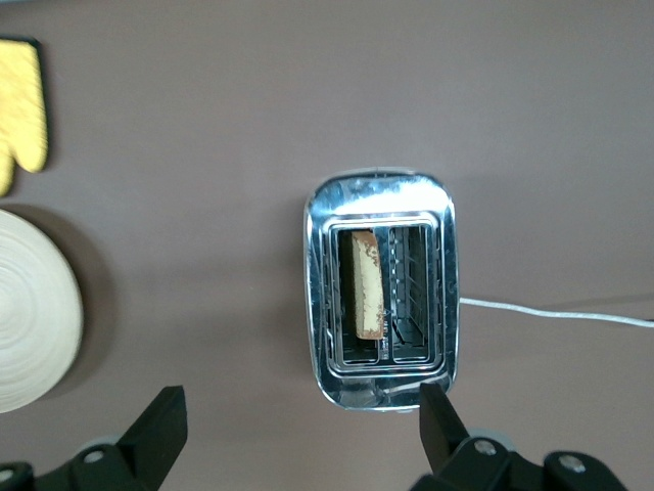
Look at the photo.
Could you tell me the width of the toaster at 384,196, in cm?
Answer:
Just about 15.6 cm.
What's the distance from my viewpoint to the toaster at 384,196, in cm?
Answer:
39.0 cm.
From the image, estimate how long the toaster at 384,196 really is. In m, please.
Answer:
It measures roughly 0.251 m.
